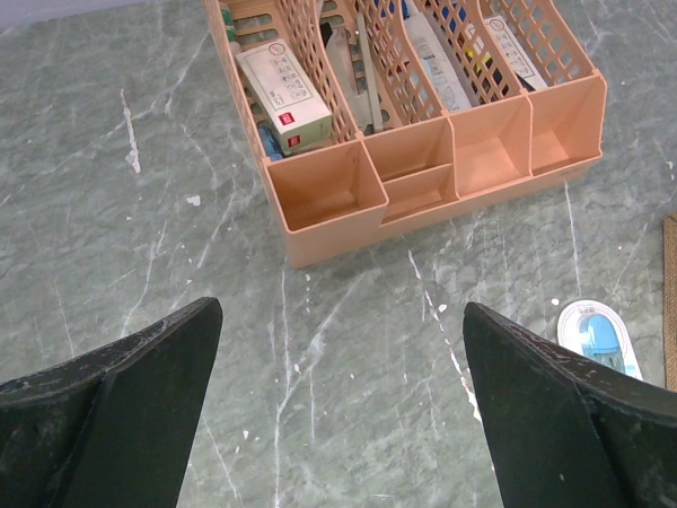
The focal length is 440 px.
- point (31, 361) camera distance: 14.7 inches
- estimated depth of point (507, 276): 16.8 inches
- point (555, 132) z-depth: 18.8 inches
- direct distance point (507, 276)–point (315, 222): 7.6 inches
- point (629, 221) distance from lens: 17.9 inches
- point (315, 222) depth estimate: 16.8 inches
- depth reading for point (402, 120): 18.5 inches
